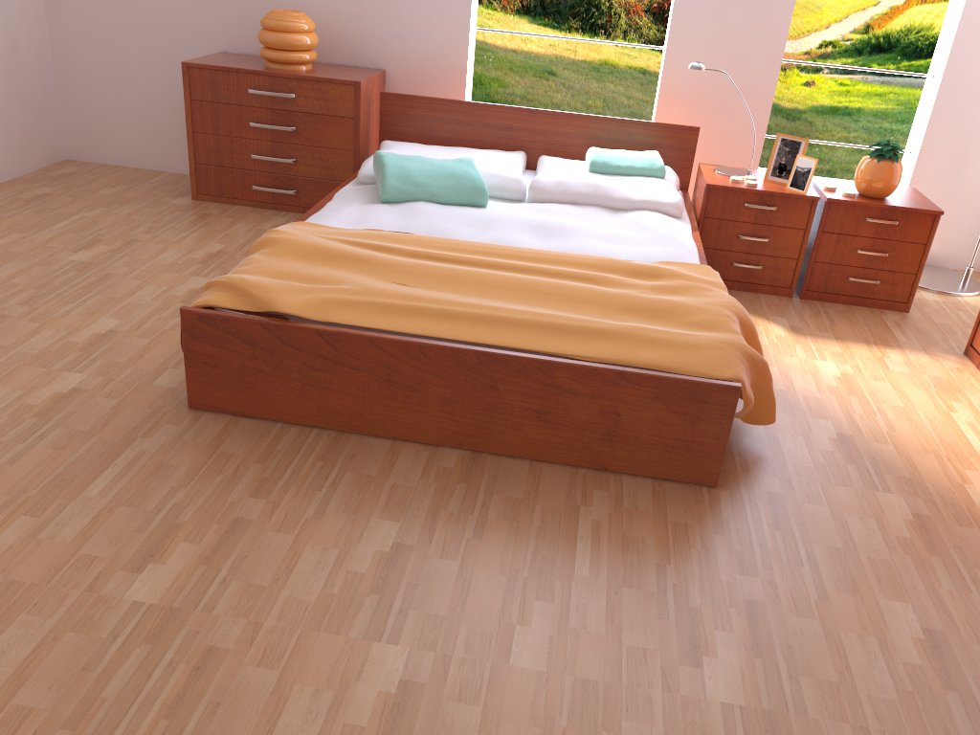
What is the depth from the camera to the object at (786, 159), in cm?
339.9
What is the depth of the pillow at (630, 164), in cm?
356.9
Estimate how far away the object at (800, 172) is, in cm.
331.2
